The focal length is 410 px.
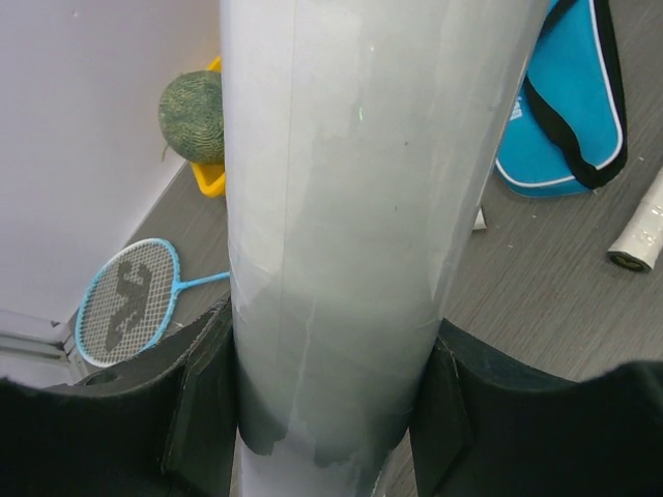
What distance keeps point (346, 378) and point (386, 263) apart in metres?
0.030

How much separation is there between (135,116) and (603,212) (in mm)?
640

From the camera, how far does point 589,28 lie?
390 mm

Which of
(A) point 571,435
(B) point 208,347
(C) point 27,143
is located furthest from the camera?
(C) point 27,143

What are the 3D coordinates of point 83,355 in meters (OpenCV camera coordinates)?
(-0.384, 0.162, 0.620)

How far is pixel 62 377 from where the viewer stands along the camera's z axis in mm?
685

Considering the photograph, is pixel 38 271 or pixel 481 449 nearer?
pixel 481 449

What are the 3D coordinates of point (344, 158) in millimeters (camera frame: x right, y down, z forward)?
(2, -15, 66)

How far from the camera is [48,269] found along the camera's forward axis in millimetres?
656

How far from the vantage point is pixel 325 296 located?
0.079m

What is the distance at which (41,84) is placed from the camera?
0.542m

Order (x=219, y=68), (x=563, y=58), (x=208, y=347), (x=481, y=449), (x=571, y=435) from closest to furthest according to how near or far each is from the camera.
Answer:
(x=571, y=435) < (x=481, y=449) < (x=208, y=347) < (x=563, y=58) < (x=219, y=68)

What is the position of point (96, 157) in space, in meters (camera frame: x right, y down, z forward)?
(-0.366, -0.144, 0.626)

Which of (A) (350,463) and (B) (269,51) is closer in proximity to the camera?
(B) (269,51)

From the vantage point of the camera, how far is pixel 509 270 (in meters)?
0.362

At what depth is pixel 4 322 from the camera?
64.9 cm

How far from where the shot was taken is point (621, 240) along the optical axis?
1.010 ft

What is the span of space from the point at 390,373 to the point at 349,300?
24mm

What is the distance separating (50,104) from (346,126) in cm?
65.8

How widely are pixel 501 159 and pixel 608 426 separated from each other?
0.386 m

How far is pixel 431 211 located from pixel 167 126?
497mm

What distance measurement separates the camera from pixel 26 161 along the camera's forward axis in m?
0.570

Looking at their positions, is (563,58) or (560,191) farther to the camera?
(563,58)
